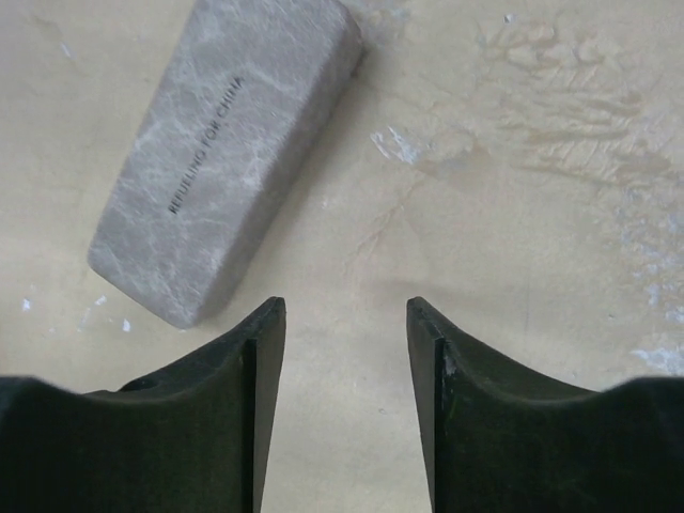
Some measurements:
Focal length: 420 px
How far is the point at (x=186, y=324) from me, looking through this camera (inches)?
The depth is 7.7 in.

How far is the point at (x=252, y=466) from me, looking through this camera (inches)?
The depth is 3.9 in.

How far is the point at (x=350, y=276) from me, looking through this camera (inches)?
The depth is 8.3 in.

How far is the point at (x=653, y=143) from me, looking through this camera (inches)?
The depth is 6.9 in.

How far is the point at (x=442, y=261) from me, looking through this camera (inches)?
The depth is 7.9 in.

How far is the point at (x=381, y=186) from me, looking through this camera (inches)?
The depth is 8.0 in.

